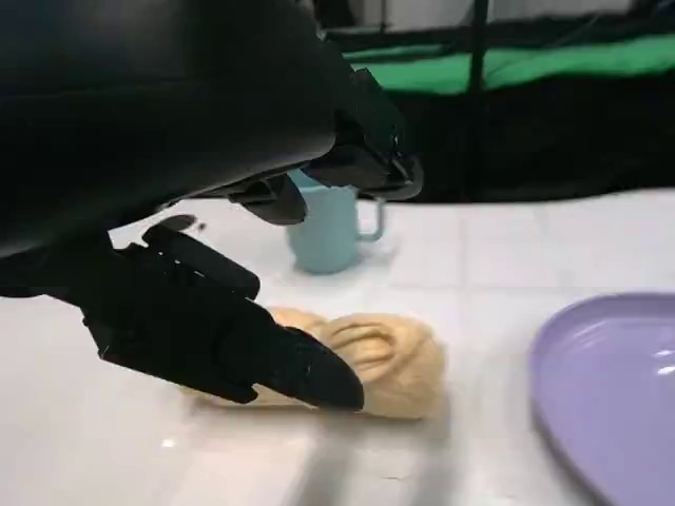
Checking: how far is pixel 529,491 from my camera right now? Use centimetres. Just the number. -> 21.9
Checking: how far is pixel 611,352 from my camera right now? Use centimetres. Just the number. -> 28.6
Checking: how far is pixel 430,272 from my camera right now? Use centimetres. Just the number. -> 40.7
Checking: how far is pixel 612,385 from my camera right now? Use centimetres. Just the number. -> 26.5
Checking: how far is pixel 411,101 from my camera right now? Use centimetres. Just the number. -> 77.3
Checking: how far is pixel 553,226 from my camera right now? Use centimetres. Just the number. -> 45.6
